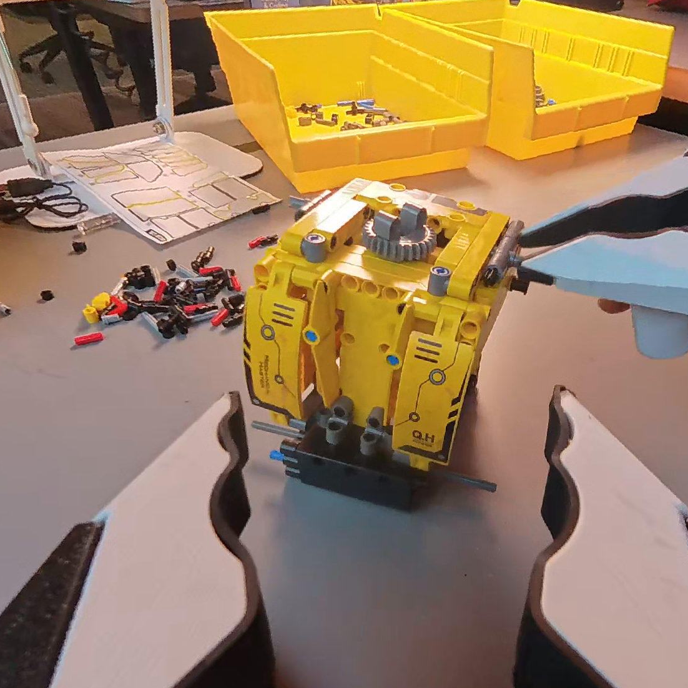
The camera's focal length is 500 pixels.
### For this image, is the camera closer to the grey table at (2, 462) or not, when compared with the paper sheet at (171, 190)?
yes

### Is it the case that the spot at (376, 49) lies farther from the camera than the spot at (20, 296)?
yes

### Give me the depth of the spot at (484, 308). Use a full sentence.
In this image, the depth of the spot at (484, 308) is roughly 7.0 inches.

### Of the spot at (624, 616) and the spot at (394, 112), which lies nearer to the camera? Use a full sentence.
Comparing the spot at (624, 616) and the spot at (394, 112), the smaller distance from the camera belongs to the spot at (624, 616).

### Tell me by how much the spot at (521, 204) is farther from the camera than the spot at (358, 243). Use a full sentence.
In this image, the spot at (521, 204) is behind the spot at (358, 243) by roughly 11.1 inches.

### How far from the paper sheet at (171, 190) is the spot at (484, 308)? Use a full sentence.
The spot at (484, 308) and the paper sheet at (171, 190) are 17.0 inches apart.

### how far is it the grey table at (2, 462) to the spot at (20, 296)
Use a full sentence.
The Euclidean distance from the grey table at (2, 462) to the spot at (20, 296) measures 6.7 inches.

